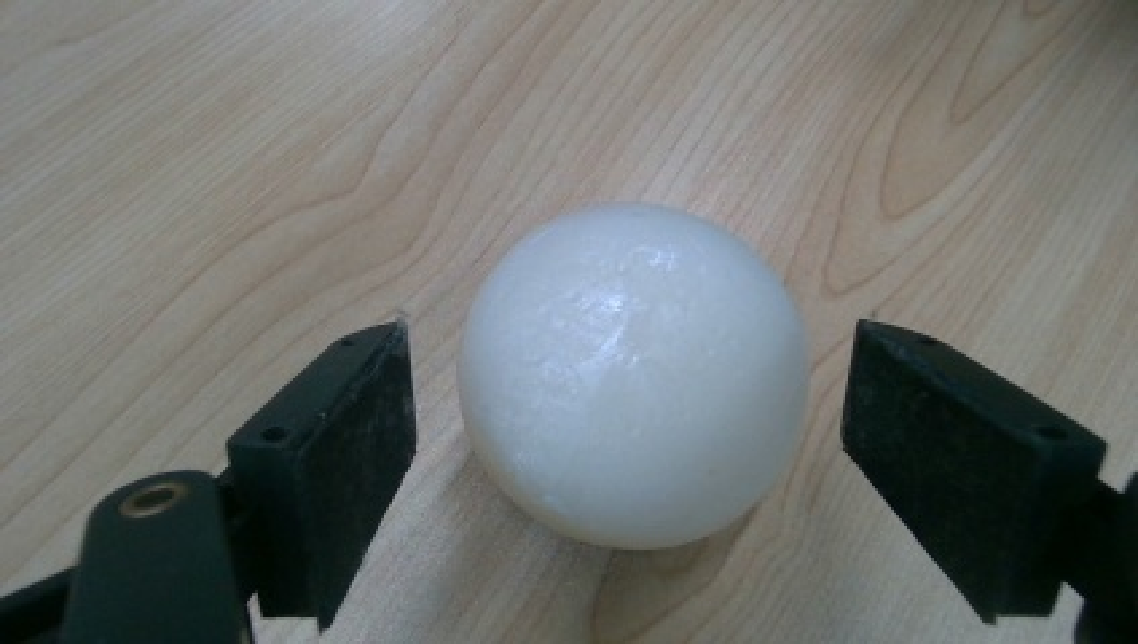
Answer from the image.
The distance between the lens and the white ball is 10 centimetres.
The physical width of the white ball comes out to 6 centimetres.
